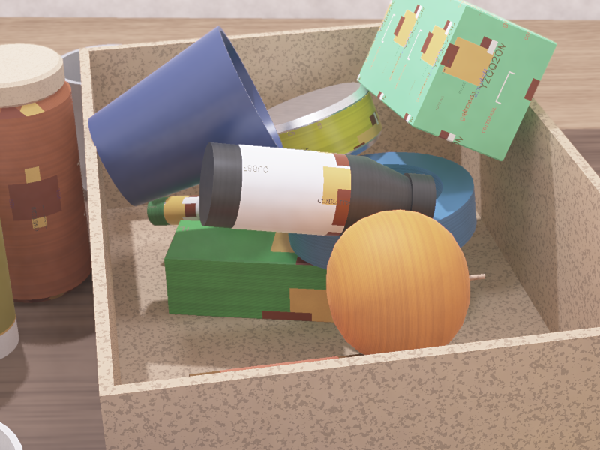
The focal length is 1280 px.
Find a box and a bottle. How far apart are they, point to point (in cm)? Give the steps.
Box: at (456, 71), depth ≈ 70.1 cm
Bottle: at (302, 190), depth ≈ 65.9 cm
Gap across the image ≈ 10.7 cm
Depth gap = 70.1 - 65.9 = 4.2 cm
Distance = √(gap across the image² + depth gap²) = √(10.7² + 4.2²) = 11.5 cm
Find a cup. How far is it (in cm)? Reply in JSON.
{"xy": [180, 121], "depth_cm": 69.3}
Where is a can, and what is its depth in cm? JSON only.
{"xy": [328, 120], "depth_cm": 77.0}
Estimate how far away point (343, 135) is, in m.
0.775
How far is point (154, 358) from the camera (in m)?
0.730
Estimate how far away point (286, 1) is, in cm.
331.6
